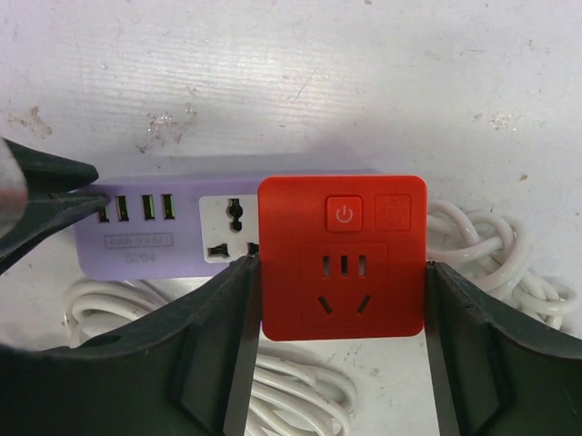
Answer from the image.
Is it true that the purple power strip at (137,247) is anywhere but the left half of the image? No.
If a photographer sorted just the red plug at (341,222) and the purple power strip at (137,247) into near and far layers, would the purple power strip at (137,247) go in the foreground or the background? The background.
If the camera's view of one object were obstructed by the other after lining them up, which would be doing the obstructing, the purple power strip at (137,247) or the red plug at (341,222)? The red plug.
Putting the purple power strip at (137,247) into the spot the red plug at (341,222) currently occupies means moving it which way in the image, right or left? Right.
